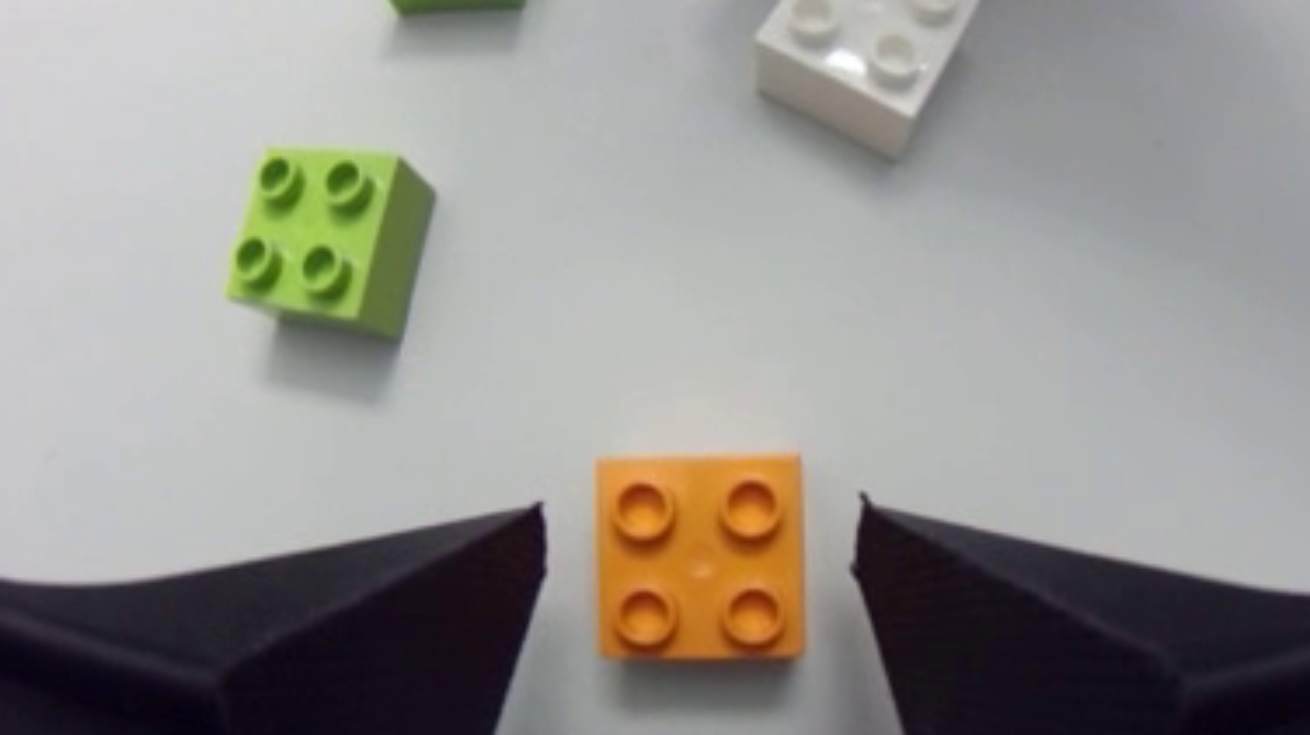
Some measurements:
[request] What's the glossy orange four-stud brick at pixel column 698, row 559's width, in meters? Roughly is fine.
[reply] 0.03 meters
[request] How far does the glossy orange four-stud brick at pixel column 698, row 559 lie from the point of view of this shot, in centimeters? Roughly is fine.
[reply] 11 centimeters
